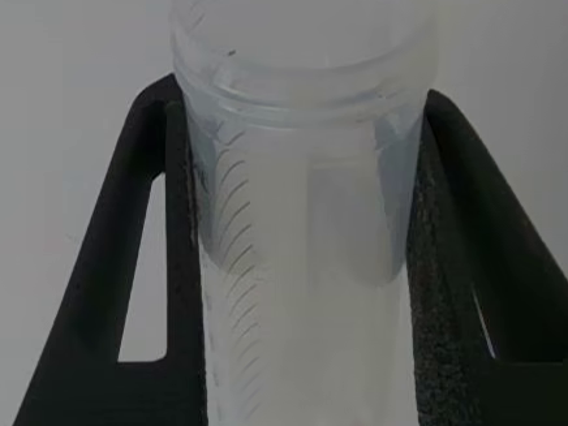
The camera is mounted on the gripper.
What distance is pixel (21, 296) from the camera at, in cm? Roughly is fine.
34 centimetres
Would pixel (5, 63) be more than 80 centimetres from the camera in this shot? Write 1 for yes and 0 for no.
0
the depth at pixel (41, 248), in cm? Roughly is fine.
34 centimetres
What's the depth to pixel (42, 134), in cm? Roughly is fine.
34 centimetres
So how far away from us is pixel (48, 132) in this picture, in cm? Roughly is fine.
34 centimetres
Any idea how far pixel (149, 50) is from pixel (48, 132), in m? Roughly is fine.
0.05 metres
